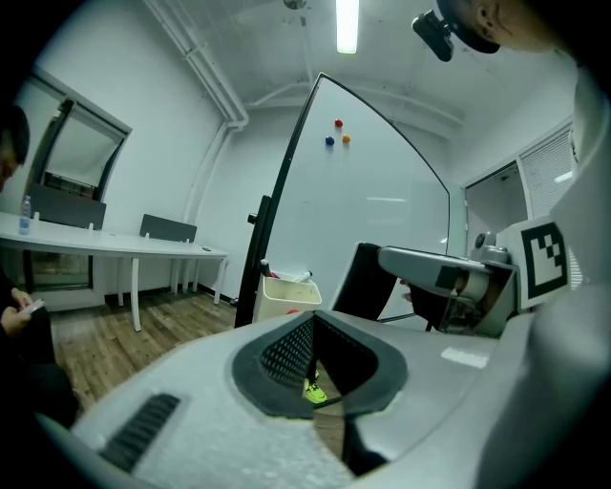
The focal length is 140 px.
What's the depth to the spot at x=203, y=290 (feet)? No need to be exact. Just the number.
6
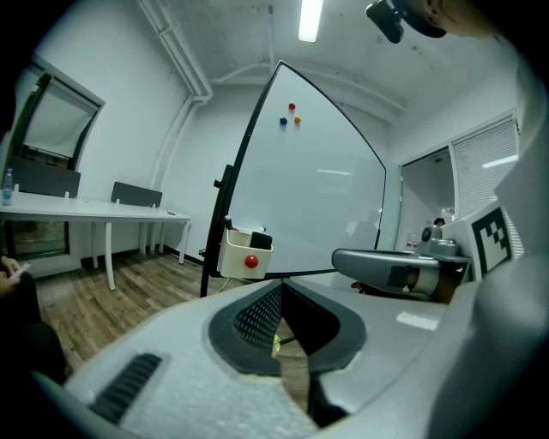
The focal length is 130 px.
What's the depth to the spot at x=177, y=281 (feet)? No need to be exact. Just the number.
4
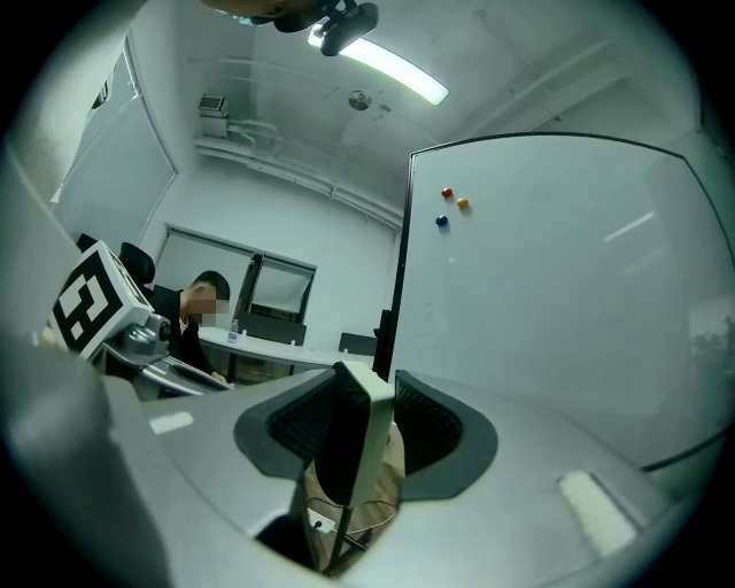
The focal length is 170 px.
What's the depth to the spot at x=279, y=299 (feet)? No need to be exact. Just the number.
7
